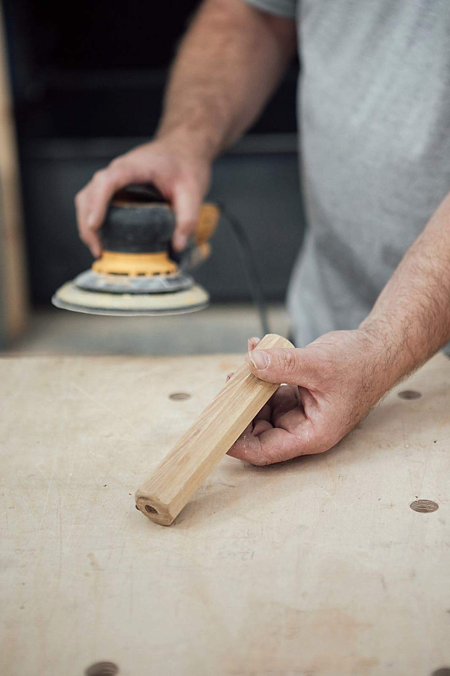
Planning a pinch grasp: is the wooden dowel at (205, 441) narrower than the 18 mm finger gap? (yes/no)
No
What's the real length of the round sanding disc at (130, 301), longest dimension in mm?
150
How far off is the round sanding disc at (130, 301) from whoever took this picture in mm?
977
